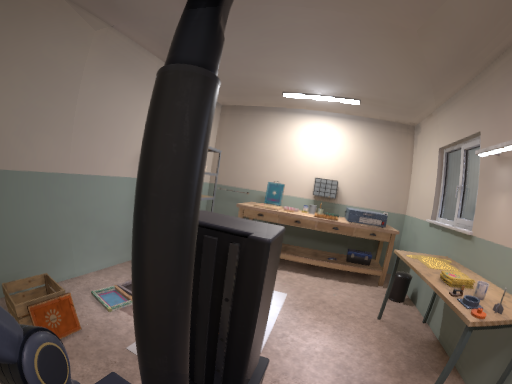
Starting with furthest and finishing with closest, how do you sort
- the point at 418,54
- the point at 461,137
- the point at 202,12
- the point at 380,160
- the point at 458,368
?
1. the point at 380,160
2. the point at 461,137
3. the point at 418,54
4. the point at 458,368
5. the point at 202,12

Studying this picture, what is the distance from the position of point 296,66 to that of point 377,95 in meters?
1.228

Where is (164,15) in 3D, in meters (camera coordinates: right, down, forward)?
(-0.857, -1.652, 1.684)

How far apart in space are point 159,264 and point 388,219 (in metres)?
4.274

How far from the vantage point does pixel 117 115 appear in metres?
2.246

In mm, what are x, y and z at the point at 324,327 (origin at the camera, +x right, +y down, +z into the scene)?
(654, 1294, 1956)

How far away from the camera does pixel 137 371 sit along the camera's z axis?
1.064 meters

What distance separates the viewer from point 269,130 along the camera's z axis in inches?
169.16

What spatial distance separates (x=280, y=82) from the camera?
10.151 ft

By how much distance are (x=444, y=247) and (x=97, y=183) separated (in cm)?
388.0

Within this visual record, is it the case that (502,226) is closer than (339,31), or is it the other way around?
(502,226)

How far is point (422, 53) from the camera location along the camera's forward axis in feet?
5.134

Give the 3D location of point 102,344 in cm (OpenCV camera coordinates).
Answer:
(-107.8, 107.1, 118.4)

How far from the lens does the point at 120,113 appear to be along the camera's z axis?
2.281 m

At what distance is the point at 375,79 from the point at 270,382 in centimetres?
313.8

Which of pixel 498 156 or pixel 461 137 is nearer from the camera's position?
pixel 498 156

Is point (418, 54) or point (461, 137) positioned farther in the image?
point (461, 137)

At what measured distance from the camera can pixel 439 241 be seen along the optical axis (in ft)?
7.186

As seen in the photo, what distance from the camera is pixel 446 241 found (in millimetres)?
2021

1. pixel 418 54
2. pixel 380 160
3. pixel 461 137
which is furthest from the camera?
pixel 380 160

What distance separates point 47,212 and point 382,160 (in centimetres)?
468.2

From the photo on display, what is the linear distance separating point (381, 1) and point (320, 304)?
116.19 inches

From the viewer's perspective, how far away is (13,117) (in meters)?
1.113
